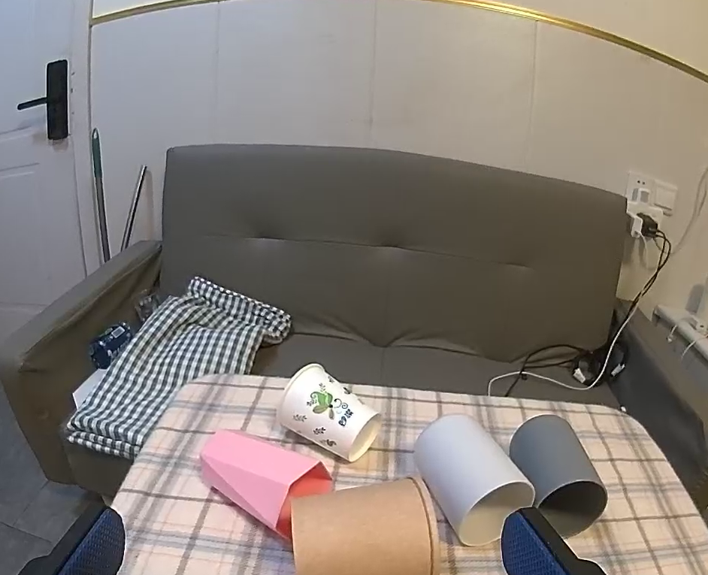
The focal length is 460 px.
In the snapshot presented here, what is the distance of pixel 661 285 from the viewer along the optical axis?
1.124 m

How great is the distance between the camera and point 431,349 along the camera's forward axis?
3.502ft

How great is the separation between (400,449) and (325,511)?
184 millimetres

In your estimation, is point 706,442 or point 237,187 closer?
point 706,442

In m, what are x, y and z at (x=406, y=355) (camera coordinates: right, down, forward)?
(0.118, 0.150, 1.032)

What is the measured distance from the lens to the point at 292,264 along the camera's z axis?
3.503 feet

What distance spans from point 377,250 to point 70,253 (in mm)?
961

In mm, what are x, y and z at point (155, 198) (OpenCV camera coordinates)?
(-536, -263, 1182)

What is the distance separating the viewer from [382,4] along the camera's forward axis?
97.5 cm

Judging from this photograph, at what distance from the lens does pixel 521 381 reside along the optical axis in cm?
95.1

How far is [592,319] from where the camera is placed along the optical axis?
102.4cm

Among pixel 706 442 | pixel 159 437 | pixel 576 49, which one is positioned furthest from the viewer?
pixel 576 49

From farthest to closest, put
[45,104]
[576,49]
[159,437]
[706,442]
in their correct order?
[45,104] > [576,49] > [706,442] > [159,437]

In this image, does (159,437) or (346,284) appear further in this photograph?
(346,284)

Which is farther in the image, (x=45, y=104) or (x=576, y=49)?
(x=45, y=104)

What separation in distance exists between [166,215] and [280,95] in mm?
410

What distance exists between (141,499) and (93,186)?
1.104 meters

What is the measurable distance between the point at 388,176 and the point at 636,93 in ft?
2.346

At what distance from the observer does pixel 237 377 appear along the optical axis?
51.8cm

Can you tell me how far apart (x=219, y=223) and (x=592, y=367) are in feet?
3.147

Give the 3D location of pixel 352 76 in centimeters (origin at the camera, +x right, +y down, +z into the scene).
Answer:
(0.7, -51.6, 104.2)

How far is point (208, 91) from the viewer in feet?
3.534

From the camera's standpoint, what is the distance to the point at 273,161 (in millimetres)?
1044
